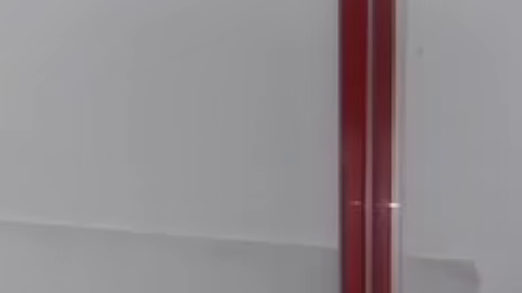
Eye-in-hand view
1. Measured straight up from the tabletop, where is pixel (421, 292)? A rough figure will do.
Roughly 0 mm.
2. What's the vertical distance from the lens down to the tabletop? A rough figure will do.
Roughly 198 mm.
